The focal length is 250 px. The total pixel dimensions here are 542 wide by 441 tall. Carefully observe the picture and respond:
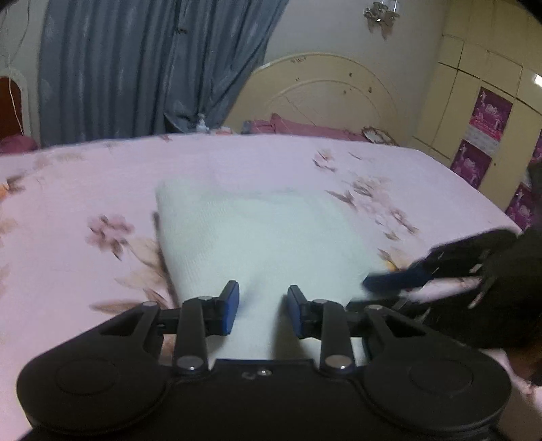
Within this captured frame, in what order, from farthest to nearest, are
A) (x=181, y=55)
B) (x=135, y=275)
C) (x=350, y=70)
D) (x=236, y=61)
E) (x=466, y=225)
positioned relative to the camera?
(x=350, y=70), (x=236, y=61), (x=181, y=55), (x=466, y=225), (x=135, y=275)

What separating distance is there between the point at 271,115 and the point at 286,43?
0.509 m

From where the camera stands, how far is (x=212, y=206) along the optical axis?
0.733 ft

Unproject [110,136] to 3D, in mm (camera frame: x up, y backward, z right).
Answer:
(535, -1155, -877)

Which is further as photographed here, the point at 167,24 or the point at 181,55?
the point at 181,55

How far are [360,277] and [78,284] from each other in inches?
9.43

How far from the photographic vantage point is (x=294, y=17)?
1149 mm

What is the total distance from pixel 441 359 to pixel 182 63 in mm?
1496

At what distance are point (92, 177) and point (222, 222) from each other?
210 millimetres

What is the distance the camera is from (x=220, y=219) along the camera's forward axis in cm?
21.2

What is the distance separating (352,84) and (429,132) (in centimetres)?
109.1

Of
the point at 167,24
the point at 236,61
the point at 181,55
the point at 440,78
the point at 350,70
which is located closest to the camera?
the point at 167,24

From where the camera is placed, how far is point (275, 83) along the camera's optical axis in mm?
1413

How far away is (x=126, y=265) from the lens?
19.2 cm

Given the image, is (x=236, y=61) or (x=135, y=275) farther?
(x=236, y=61)

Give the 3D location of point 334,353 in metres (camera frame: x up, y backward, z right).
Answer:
(-0.035, -0.065, 0.020)

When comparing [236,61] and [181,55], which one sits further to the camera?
[236,61]

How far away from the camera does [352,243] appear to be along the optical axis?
0.782 ft

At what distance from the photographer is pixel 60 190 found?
235 mm

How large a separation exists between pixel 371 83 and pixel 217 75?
4.011 ft

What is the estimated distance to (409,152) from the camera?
75.3cm

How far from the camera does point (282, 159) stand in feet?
1.420

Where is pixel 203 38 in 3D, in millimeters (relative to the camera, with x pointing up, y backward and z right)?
(1056, -1055, -342)
